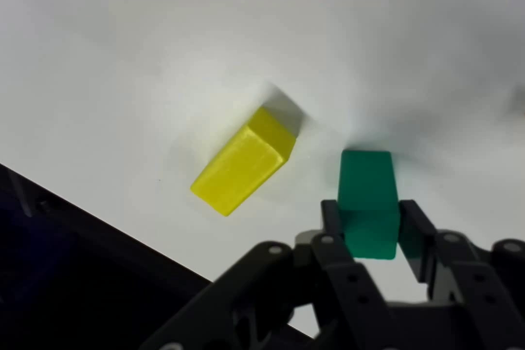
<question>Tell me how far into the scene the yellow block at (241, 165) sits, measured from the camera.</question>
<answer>7.8 inches</answer>
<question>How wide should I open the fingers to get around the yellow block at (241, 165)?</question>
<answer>1.1 inches</answer>
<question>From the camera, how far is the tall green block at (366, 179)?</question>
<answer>7.3 inches</answer>
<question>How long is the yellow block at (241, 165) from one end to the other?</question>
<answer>2.5 inches</answer>
